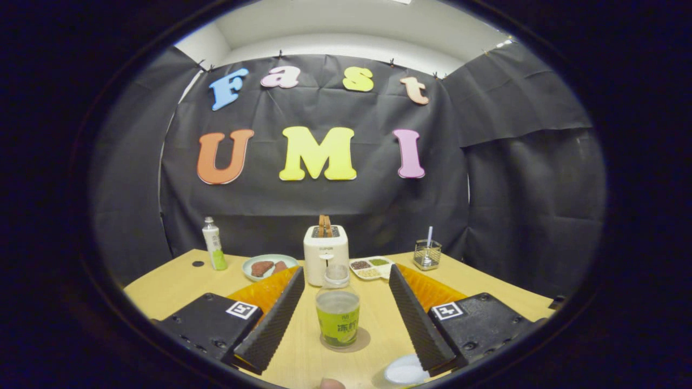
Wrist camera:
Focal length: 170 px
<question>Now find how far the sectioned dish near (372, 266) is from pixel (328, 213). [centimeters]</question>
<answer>I'd say 29.7 centimeters.</answer>
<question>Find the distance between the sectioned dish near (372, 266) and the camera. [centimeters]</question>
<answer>Looks like 52.9 centimeters.</answer>
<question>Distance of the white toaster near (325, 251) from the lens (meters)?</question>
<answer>About 0.413 meters from the camera.</answer>
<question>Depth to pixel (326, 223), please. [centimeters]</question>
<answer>It's about 51.5 centimeters away.</answer>
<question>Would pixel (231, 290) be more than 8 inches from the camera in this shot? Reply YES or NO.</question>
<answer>YES.</answer>
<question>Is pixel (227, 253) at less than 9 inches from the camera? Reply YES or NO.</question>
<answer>NO.</answer>
